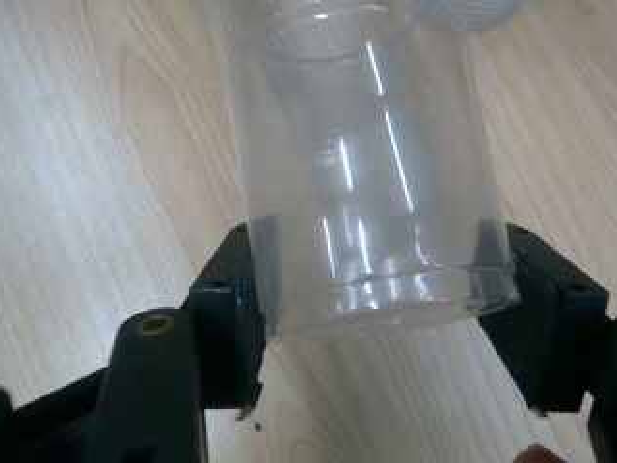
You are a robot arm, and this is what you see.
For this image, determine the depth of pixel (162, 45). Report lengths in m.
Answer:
about 0.181 metres
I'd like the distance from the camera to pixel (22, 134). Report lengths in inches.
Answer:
about 6.7 inches
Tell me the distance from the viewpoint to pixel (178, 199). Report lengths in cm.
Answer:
about 17.2 centimetres
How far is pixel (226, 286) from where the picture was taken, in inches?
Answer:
about 2.8 inches
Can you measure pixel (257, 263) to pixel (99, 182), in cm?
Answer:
about 11.9 centimetres
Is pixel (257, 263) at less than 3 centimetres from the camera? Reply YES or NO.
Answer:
NO
